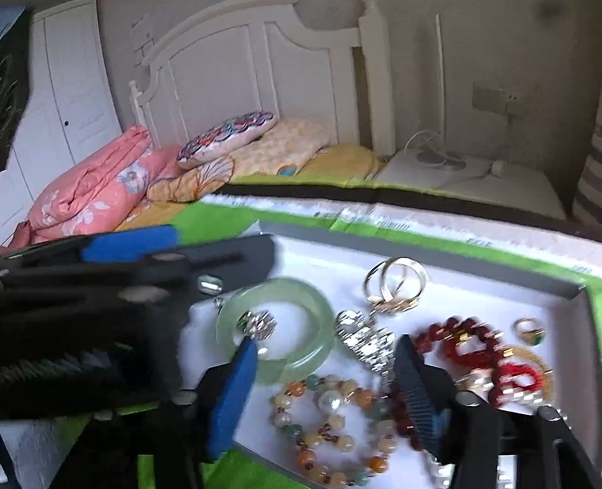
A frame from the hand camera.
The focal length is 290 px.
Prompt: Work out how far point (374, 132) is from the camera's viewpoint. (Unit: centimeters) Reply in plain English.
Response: The camera is separated from point (374, 132) by 91.0 centimeters.

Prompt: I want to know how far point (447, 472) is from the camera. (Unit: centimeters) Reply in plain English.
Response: The range from the camera to point (447, 472) is 9.4 centimeters.

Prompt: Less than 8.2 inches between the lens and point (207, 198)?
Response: no

